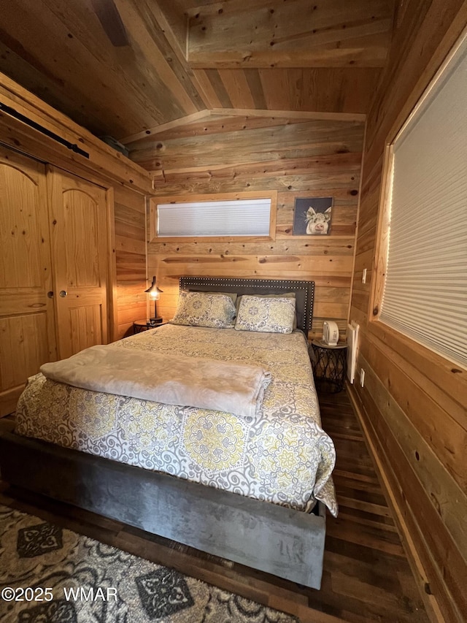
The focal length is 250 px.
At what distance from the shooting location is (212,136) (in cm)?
297

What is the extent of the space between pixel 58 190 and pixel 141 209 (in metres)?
1.13

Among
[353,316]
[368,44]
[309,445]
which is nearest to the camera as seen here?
[309,445]

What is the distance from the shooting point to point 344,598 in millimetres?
912

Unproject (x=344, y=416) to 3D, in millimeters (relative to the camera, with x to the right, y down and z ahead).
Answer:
(950, 897, 2131)

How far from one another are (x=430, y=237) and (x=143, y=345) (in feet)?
6.19

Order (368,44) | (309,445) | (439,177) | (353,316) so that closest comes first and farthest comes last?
(309,445), (439,177), (368,44), (353,316)

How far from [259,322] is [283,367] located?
1.01m

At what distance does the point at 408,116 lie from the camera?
142 cm

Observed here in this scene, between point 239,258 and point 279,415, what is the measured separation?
2324mm

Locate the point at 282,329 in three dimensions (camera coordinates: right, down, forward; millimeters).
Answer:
(484, 172, 2453)

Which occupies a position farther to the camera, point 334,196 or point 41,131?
point 334,196

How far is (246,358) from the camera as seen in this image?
66.8 inches

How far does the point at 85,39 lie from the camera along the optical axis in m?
1.85

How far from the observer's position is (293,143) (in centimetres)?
274

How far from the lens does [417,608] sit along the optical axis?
2.91 feet

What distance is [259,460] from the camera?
95 centimetres

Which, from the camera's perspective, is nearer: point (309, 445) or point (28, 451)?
point (309, 445)

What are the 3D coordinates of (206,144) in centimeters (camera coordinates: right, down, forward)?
(-32, -200, 299)

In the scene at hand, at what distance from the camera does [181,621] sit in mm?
845

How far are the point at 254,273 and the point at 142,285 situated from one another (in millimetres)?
1534

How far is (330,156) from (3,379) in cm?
367

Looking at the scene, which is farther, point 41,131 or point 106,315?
point 106,315
